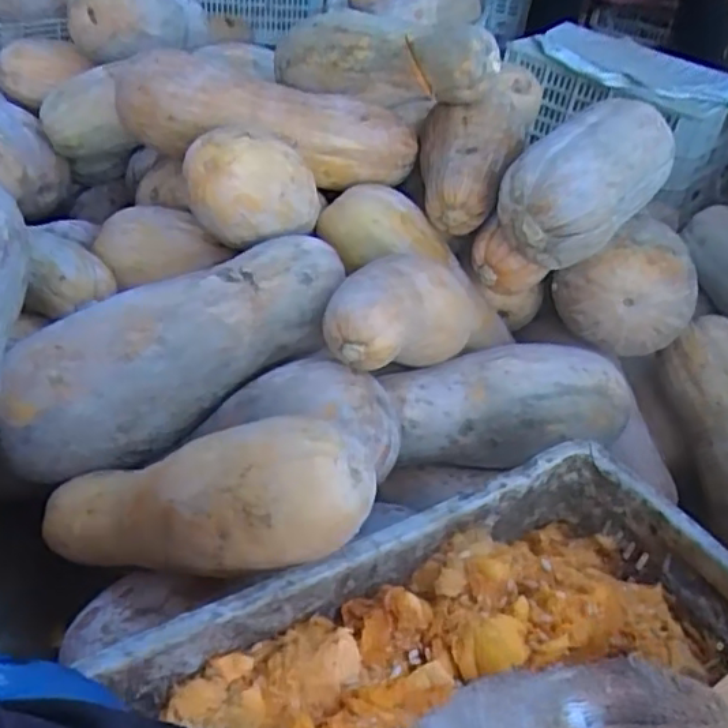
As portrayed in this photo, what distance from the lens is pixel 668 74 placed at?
5.968 feet

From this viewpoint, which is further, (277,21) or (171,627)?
(277,21)

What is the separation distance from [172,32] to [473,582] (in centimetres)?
115.6

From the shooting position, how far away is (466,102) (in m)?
1.083

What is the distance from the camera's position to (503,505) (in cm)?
71.9

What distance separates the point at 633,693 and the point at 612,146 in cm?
77.3

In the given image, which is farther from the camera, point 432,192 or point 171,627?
point 432,192

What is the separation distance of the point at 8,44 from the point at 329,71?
2.610ft

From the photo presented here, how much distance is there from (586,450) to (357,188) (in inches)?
19.80

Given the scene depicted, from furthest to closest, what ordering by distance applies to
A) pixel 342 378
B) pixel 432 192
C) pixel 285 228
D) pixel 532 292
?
pixel 532 292
pixel 432 192
pixel 285 228
pixel 342 378

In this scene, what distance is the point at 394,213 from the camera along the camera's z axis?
40.29 inches

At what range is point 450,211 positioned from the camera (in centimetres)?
100.9

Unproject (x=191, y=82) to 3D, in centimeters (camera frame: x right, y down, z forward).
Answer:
(-23.4, -38.2, 103.9)

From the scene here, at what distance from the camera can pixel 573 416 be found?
901mm

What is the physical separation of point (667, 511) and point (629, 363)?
46.1 cm

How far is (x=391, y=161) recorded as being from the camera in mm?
1106

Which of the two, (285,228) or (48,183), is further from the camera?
(48,183)

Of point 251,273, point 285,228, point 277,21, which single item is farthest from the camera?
point 277,21

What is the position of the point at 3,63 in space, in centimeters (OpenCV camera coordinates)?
(-70.9, -59.1, 150.7)

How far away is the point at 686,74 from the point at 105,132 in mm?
1372

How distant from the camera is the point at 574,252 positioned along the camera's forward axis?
912 mm

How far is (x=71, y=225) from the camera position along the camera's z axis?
1.136m

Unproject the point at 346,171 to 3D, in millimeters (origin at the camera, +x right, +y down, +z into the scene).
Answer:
(-24, -277, 1101)
